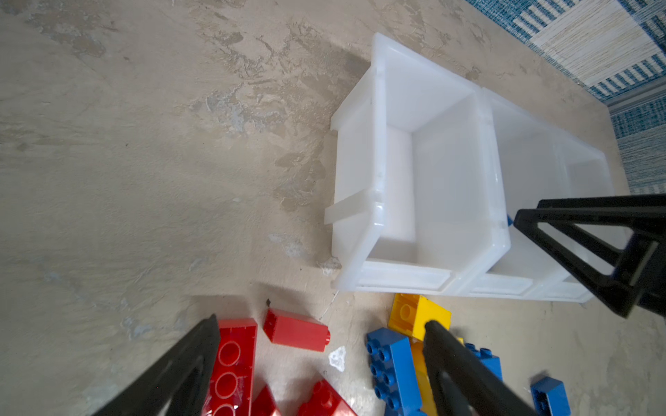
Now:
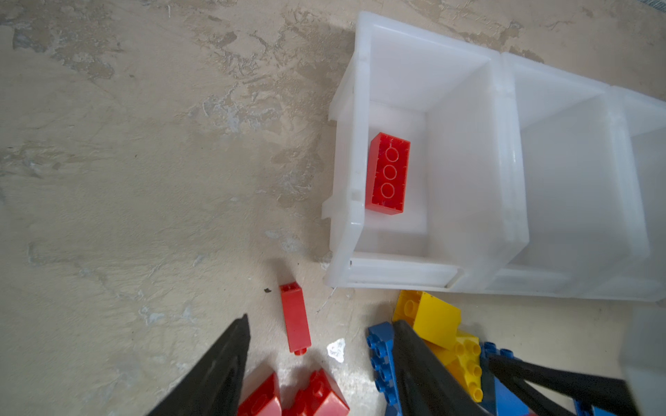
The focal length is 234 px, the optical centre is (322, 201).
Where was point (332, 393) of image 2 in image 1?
[342, 402]
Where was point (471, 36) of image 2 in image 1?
hidden
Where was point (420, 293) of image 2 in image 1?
[418, 297]
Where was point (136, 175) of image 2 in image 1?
[126, 166]
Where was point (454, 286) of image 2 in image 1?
[446, 289]
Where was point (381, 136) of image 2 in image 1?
hidden
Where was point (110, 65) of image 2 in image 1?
[101, 42]
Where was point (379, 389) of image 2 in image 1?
[379, 396]
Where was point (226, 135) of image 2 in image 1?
[230, 133]
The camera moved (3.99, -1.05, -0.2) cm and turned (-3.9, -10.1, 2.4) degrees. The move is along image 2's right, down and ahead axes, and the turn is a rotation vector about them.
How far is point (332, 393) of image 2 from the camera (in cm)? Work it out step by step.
Match in image 1: (342, 402)
Lens distortion: small, but non-square pixels can throw off triangulation
Depth by eye ≈ 16.3 cm
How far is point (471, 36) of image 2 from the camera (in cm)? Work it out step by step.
Match in image 1: hidden, so can't triangulate
Depth by eye ≈ 29.8 cm
